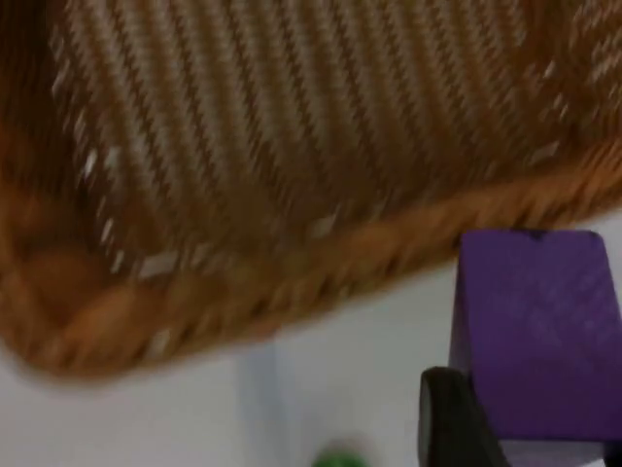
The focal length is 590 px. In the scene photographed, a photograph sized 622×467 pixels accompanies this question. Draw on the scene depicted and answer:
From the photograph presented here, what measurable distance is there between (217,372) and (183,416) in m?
0.034

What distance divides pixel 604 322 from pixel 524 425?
0.029 metres

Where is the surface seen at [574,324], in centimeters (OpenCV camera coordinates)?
(5.4, 1.5, 12.1)

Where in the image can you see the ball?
(340,457)

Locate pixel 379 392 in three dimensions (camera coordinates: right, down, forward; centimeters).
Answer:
(4.8, 9.7, 40.5)

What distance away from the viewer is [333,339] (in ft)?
1.336

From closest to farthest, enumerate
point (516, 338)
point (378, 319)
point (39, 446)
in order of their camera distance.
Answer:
1. point (516, 338)
2. point (39, 446)
3. point (378, 319)

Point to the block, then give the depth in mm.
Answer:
(535, 331), 121 mm

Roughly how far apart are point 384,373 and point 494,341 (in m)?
0.295

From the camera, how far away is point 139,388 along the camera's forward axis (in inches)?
14.87

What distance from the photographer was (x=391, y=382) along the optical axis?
408 mm

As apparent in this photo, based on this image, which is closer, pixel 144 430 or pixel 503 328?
pixel 503 328

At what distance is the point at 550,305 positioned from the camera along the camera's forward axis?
0.124m

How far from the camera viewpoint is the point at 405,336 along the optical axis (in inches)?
16.41

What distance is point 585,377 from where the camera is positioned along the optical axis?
115 mm

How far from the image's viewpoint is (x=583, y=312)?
123mm

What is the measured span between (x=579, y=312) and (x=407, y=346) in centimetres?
29.8

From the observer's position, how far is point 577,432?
0.358ft

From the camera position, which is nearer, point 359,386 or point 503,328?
point 503,328
